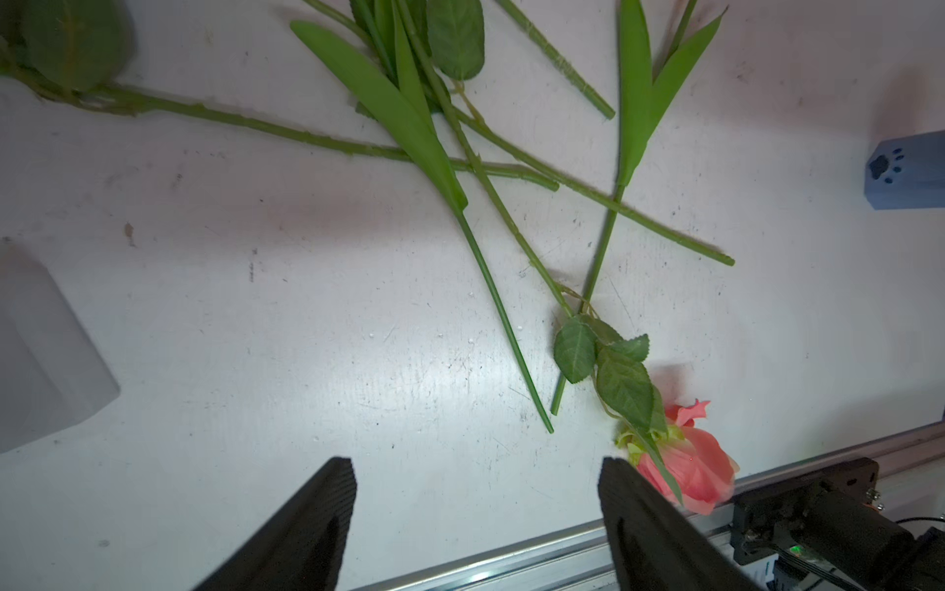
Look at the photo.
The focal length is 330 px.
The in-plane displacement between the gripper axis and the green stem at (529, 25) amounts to 3.4 centimetres to the right and 13.1 centimetres up.
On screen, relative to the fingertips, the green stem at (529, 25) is higher.
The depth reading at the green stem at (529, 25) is 19.8 centimetres.
